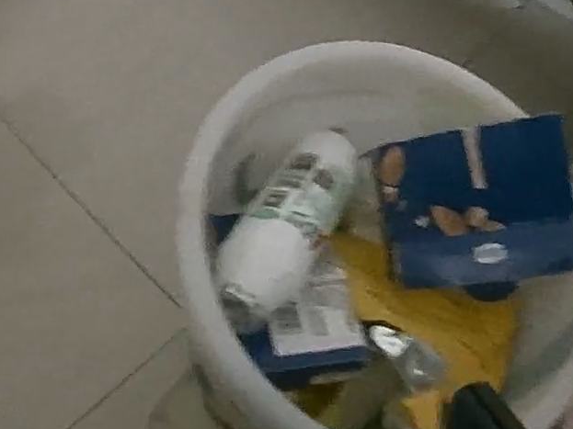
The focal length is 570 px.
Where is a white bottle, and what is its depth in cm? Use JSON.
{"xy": [287, 224], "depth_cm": 22.8}
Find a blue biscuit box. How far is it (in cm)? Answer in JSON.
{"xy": [481, 214], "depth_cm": 23.0}
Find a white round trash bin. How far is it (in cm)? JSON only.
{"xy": [287, 95], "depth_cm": 23.8}
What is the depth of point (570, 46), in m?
0.708
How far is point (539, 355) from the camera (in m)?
0.212
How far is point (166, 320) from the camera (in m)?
0.489
